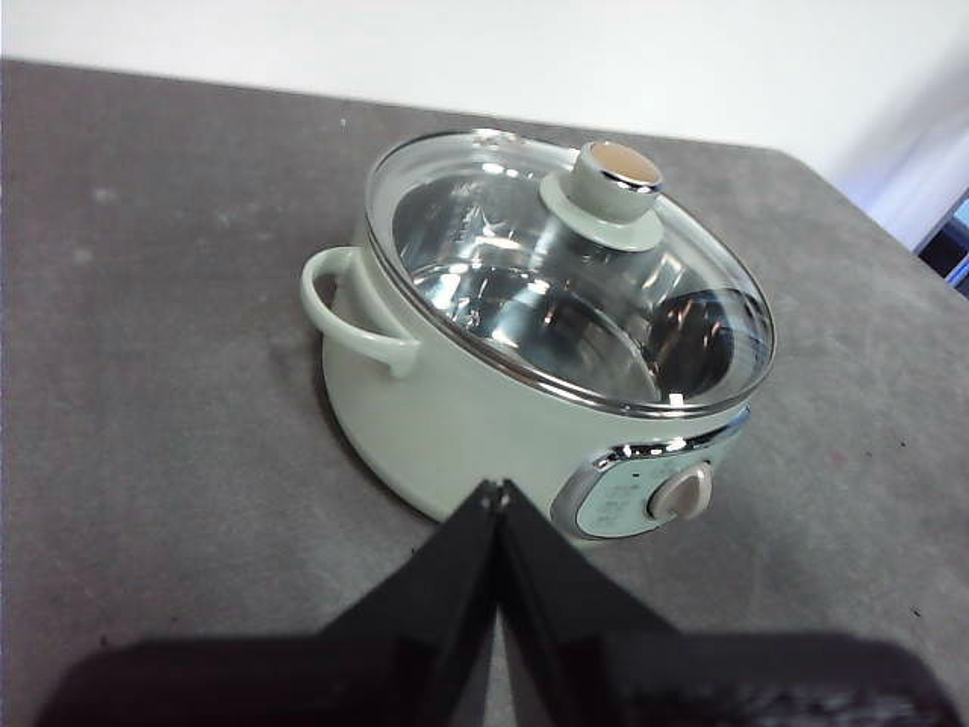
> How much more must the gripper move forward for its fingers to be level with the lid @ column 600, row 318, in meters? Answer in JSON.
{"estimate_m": 0.333}
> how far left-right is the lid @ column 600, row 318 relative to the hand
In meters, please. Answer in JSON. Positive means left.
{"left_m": -0.071}
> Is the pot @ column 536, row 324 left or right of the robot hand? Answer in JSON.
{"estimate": "right"}
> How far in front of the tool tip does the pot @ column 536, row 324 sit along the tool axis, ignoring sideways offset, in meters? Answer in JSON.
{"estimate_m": 0.340}
